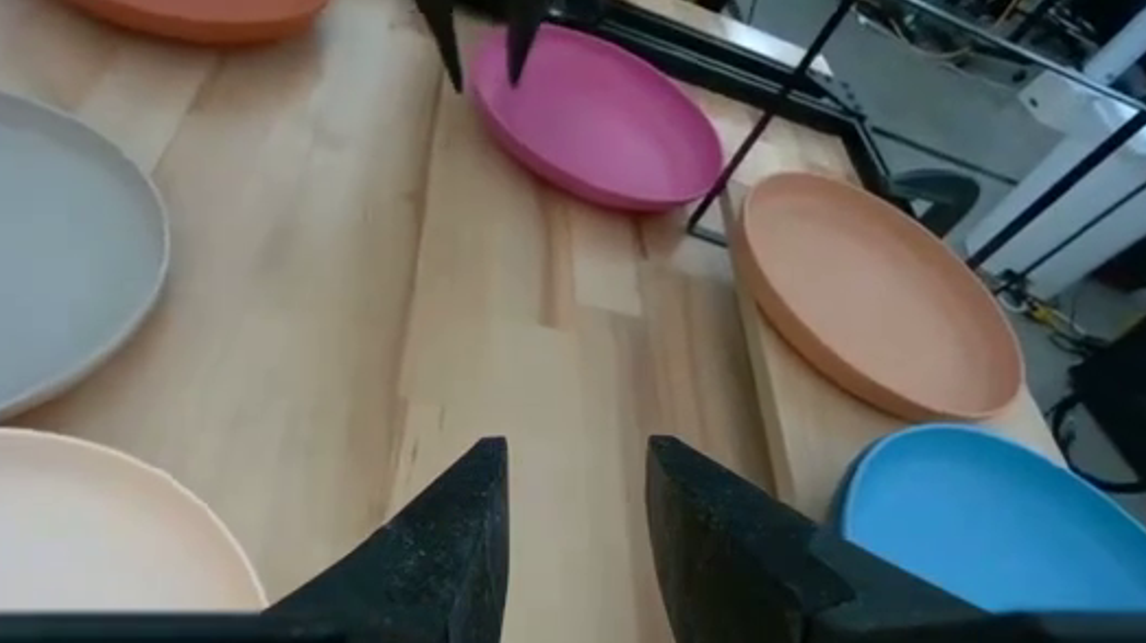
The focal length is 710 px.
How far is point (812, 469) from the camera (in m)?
0.328
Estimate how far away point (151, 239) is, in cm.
31.7
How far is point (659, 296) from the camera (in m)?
0.435
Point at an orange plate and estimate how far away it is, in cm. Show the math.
Position in the image: (869, 296)
Opposite edges: (749, 201), (1005, 406)
Span in the image = √((1005 - 749)² + (406 - 201)²) = 328 px
True span ≈ 18.3 cm
Depth = focal length × true span / span in the image = 710 × 18.3 / 328 = 39.6 cm
